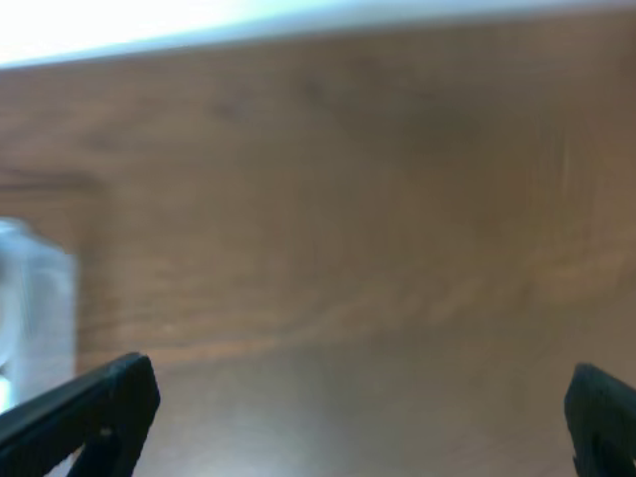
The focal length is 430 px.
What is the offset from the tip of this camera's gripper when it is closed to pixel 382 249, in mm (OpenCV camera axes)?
(59, -23, 343)

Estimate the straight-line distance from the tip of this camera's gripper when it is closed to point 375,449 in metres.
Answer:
0.342

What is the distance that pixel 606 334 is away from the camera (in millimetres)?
405

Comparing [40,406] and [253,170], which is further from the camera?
[253,170]

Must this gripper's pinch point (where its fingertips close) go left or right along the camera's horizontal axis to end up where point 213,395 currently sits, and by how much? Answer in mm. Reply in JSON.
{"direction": "left", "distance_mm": 105}

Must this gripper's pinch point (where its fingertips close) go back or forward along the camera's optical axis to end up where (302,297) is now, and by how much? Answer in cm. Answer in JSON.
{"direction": "forward", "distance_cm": 33.6}

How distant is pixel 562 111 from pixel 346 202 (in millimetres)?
270

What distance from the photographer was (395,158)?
461 millimetres

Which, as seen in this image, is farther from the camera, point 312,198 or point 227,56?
point 227,56

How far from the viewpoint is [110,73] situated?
50.1 centimetres

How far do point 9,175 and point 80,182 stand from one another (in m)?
0.075

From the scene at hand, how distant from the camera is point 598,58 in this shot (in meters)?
0.479

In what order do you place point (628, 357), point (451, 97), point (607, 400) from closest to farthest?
point (607, 400)
point (628, 357)
point (451, 97)

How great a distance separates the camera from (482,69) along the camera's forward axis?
0.482 meters

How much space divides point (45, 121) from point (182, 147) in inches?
6.03

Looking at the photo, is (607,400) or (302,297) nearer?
(607,400)

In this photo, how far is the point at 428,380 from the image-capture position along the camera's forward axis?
40.5 cm

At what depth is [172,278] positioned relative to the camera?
1.451 ft

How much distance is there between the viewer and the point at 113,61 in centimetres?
50.4

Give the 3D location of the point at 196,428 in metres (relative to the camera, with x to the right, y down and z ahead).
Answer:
(-0.111, 0.176, 0.407)

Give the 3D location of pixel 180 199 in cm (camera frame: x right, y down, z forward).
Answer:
(-14.2, -4.1, 46.2)

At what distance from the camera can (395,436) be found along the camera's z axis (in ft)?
1.295

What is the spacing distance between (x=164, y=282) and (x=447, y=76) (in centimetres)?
38.1

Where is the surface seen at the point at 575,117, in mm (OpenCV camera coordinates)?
(294, -139, 463)

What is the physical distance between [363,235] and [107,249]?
0.260 meters

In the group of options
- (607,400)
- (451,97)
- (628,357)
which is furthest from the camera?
(451,97)

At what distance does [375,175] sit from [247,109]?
0.161 m
